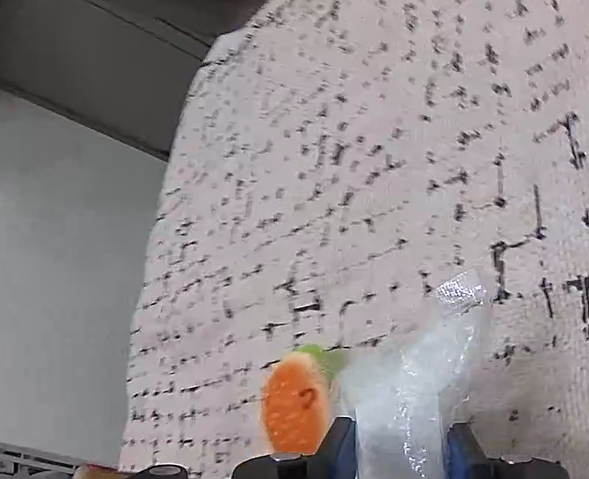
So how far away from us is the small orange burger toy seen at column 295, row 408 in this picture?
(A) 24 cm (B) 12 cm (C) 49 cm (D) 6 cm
A
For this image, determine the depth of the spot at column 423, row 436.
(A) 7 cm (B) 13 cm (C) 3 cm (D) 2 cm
B
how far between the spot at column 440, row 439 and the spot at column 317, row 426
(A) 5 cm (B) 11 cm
B
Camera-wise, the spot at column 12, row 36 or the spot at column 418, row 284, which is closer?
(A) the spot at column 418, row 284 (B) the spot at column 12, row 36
A
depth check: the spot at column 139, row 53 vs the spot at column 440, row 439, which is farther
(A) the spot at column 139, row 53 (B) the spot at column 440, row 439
A
